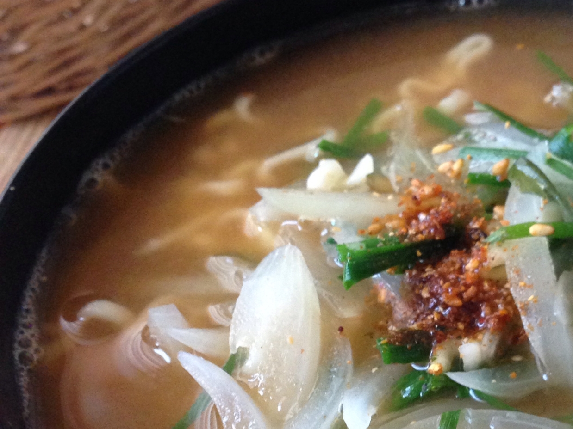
Report the depth value at the sliced onion @ (486, 425). Measure in cm. Reply in plain English.
Answer:
From where the picture was taken, the sliced onion @ (486, 425) is about 24.0 cm away.
In three-dimensional space, how far apart are the sliced onion @ (486, 425) and the red chili flake topping @ (449, 276) in cm? Reply in plain English.
Answer:
As the crow flies, the sliced onion @ (486, 425) to the red chili flake topping @ (449, 276) is 3.0 cm.
which is nearer, the point at (391, 248) or the point at (240, 205)
Reply in plain English.
Answer:
Between the point at (391, 248) and the point at (240, 205), the lens is nearest to the point at (391, 248).
How far off is the red chili flake topping @ (449, 276) from whoever took this picture in cm? Reply in plain English.
Answer:
The red chili flake topping @ (449, 276) has a depth from the camera of 25.6 cm.
What distance is the point at (527, 355) from the camera at in cm? Reply in plain English.
Answer:
In camera coordinates, the point at (527, 355) has a depth of 25.2 cm.
camera to the point at (193, 357) distance pls
Measure in cm. Reply in plain English.
Answer:
From the lens, the point at (193, 357) is about 25.7 cm away.
how far is it the point at (193, 357) to the point at (527, 355)
Measure in cm. Reply in plain English.
Answer:
The direct distance between the point at (193, 357) and the point at (527, 355) works out to 5.8 cm.
